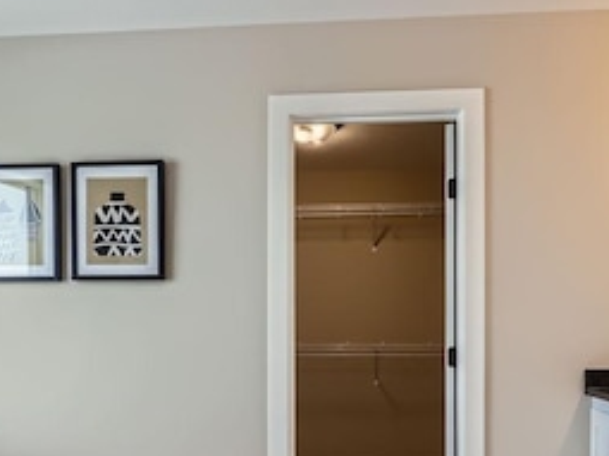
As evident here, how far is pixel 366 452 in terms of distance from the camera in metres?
4.54

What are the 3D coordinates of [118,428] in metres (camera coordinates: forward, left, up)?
(2.49, 0.78, -0.85)

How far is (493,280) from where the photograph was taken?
239 cm

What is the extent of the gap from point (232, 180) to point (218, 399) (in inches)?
35.5

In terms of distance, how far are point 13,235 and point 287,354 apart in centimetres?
127

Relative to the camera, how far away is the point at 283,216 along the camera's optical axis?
252 centimetres

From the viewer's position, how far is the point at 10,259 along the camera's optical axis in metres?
2.65

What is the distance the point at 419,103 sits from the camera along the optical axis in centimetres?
251

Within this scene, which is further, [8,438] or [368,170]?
[368,170]

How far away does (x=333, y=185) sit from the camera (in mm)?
4815

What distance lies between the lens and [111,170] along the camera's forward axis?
8.65 ft

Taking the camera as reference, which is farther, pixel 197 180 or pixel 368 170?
pixel 368 170

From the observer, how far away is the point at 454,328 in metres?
2.45

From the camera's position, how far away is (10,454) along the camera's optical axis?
2535 mm

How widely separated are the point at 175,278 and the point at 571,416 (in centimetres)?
168

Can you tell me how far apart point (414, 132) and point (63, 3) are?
85.7 inches

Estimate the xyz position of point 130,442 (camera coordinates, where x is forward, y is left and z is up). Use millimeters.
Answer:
(2479, 726, -905)

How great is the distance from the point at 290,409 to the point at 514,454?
0.91 metres

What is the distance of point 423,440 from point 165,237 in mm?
2903

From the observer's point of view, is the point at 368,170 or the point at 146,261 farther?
the point at 368,170

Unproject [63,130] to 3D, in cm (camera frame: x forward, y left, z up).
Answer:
(272, 100, 38)
